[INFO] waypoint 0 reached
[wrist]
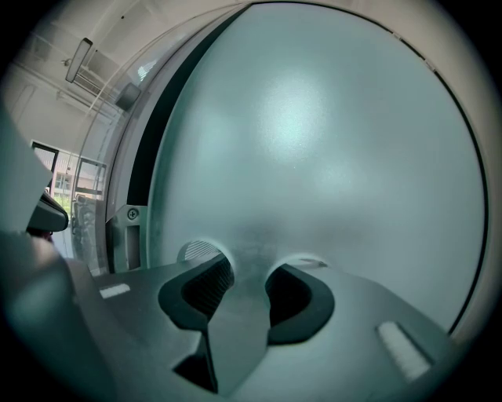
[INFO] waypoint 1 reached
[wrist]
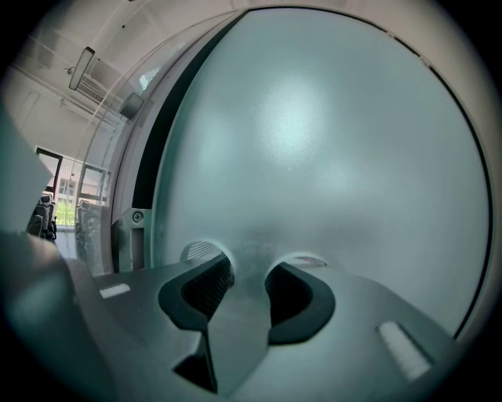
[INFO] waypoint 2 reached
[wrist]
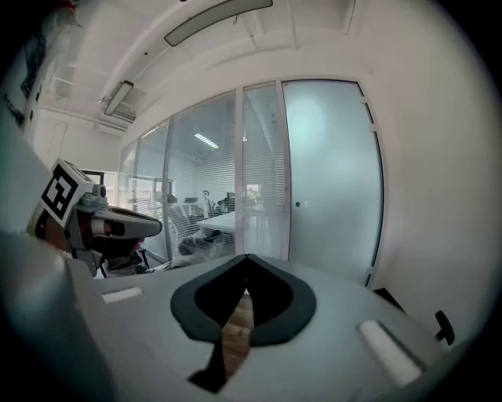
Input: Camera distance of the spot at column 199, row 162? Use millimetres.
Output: Maybe 1203 mm.
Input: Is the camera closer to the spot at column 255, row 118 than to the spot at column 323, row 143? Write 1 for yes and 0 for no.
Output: 0
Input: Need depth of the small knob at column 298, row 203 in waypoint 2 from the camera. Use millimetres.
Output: It's 943 mm away.
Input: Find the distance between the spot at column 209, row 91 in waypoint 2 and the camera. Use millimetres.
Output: Around 1146 mm.
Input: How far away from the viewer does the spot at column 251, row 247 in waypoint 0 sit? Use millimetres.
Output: Its depth is about 102 mm.
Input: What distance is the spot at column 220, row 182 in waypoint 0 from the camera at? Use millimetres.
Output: 108 mm or so.
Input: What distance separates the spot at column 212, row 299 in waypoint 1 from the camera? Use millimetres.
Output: The depth is 68 mm.
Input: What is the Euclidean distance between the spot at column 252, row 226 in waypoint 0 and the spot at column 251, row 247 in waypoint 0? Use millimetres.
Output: Approximately 19 mm.
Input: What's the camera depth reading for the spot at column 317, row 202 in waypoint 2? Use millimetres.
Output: That's 895 mm.
